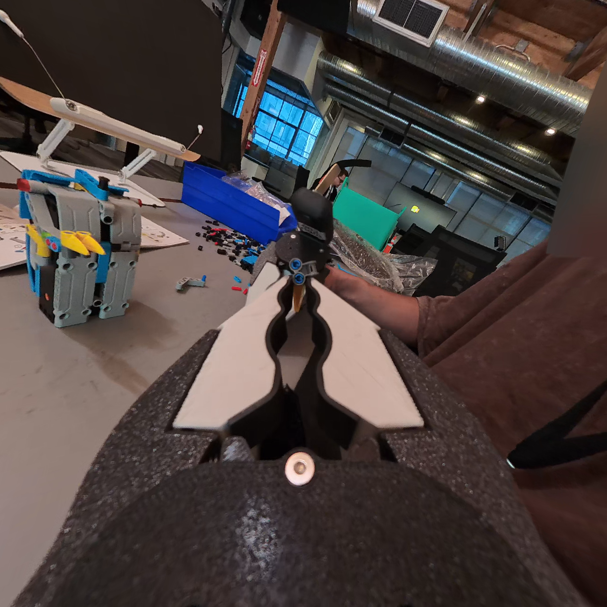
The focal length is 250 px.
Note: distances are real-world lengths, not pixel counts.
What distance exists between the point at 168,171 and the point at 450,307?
15.569 ft

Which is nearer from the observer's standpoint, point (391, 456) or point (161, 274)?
point (391, 456)

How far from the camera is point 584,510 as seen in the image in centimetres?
17.3

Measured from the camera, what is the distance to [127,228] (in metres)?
0.217

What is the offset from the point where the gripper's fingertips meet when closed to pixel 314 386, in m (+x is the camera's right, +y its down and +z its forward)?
(0.011, 0.102, 0.115)

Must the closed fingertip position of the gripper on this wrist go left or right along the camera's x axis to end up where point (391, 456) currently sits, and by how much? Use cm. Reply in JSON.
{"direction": "right", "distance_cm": 2.0}

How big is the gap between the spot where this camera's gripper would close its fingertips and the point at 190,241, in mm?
425

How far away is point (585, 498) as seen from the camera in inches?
6.90

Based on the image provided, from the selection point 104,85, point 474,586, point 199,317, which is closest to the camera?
point 474,586

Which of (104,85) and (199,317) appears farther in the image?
(104,85)

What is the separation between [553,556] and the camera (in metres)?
0.171

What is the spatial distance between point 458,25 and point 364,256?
165.61 inches

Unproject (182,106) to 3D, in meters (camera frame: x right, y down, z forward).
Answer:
(-0.250, -0.408, 0.527)

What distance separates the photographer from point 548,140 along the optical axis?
4143 millimetres

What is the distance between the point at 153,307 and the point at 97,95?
377 mm

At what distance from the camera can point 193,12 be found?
0.509 metres

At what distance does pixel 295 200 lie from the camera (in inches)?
10.67

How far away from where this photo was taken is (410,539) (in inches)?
1.67

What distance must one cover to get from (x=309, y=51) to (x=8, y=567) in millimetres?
6627

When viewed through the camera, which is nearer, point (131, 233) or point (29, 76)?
point (131, 233)

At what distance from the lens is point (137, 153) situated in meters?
2.166

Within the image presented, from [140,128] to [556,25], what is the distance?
4.710 metres

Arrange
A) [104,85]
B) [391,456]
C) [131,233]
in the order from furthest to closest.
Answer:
[104,85] → [131,233] → [391,456]

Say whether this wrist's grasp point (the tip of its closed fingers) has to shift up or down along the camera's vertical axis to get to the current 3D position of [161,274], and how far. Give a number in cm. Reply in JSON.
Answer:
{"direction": "up", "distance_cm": 2.6}

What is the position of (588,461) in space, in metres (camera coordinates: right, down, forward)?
(0.207, 0.115, 0.185)

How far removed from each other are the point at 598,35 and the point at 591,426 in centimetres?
469.6

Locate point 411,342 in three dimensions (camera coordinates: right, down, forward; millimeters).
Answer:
(184, 66, 433)
